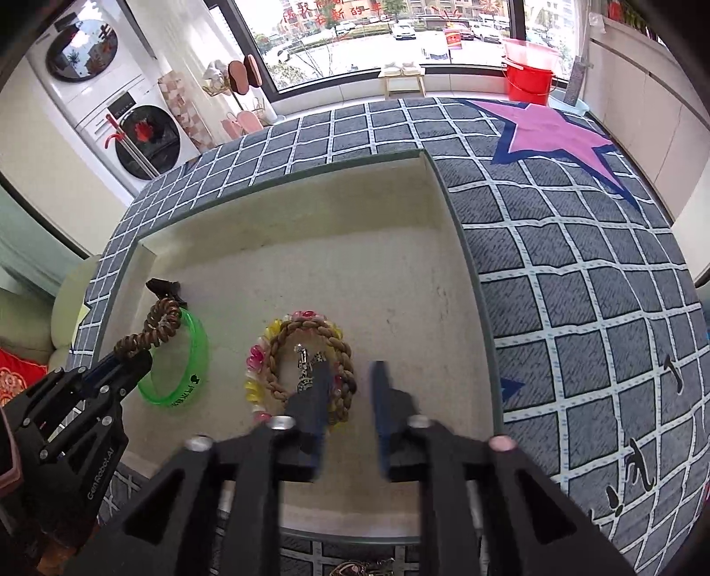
As far as I can tell, the spot at pixel (187, 419) is 5.8 inches from the camera.
As far as I can tell, the small silver charm located at (304, 355) is 5.6 inches from the camera.
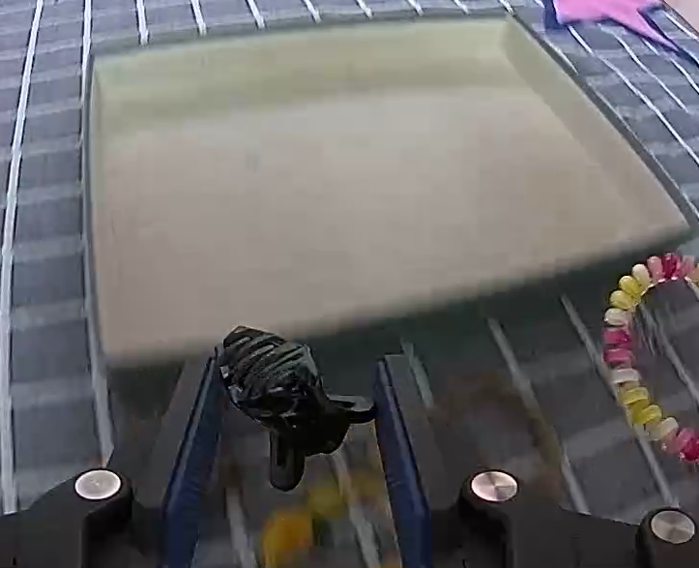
As far as I can tell, the pale square tray located at (196, 179) is 11.6 inches from the camera.
As far as I can tell, the spot at pixel (72, 276) is 10.0 inches from the camera.
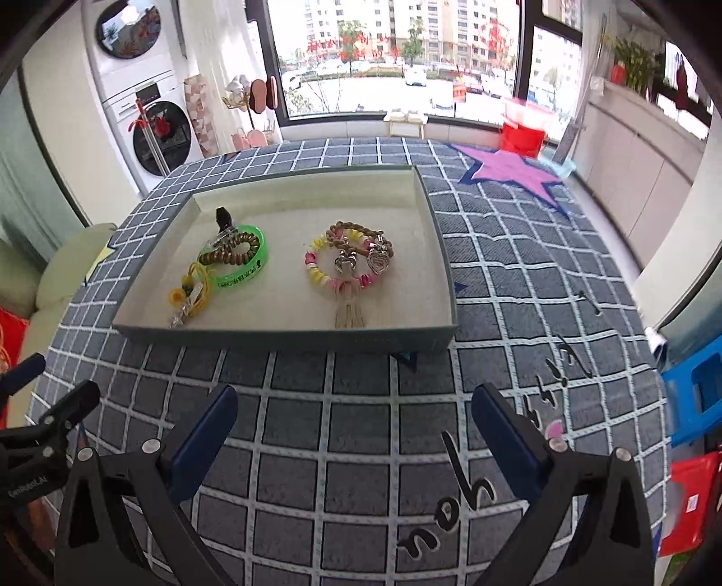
As far as I can tell, the spot at pixel (398, 432) is 6.1 inches from the camera.
As far as I can tell, the dark clip located at (224, 217) is 10.0 inches from the camera.
